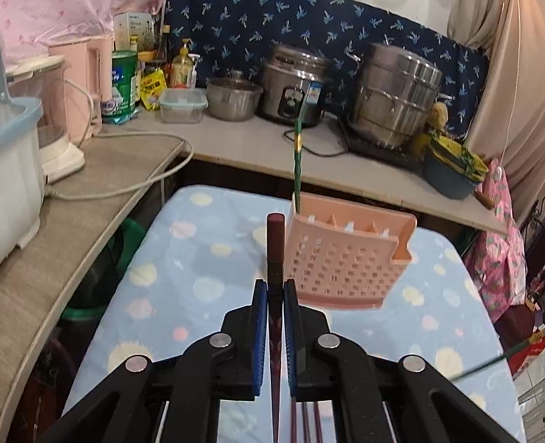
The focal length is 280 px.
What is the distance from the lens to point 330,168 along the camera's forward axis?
70.1 cm

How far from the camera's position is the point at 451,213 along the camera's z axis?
676 millimetres

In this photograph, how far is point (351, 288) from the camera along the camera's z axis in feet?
1.22

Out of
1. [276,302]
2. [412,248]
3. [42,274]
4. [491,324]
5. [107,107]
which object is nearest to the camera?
[276,302]

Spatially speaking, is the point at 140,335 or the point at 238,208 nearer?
the point at 140,335

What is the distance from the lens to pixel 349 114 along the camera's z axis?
848 mm

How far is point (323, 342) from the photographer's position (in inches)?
2.87

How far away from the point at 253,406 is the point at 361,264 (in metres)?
0.22

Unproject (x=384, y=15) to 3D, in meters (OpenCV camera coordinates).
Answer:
(0.443, -0.812, 0.797)

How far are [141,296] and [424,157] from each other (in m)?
0.92

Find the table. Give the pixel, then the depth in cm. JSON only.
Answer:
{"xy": [194, 283], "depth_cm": 38.1}

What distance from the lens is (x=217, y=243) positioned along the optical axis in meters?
0.46

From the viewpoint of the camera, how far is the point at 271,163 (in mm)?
646

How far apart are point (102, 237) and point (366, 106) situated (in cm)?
77.5

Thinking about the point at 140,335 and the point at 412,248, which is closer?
the point at 140,335

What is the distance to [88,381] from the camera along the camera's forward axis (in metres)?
0.23

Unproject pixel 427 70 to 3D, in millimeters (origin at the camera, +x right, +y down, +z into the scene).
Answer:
(453, -438, 620)

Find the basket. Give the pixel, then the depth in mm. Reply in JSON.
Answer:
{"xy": [352, 267], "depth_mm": 348}

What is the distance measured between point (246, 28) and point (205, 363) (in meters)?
1.17
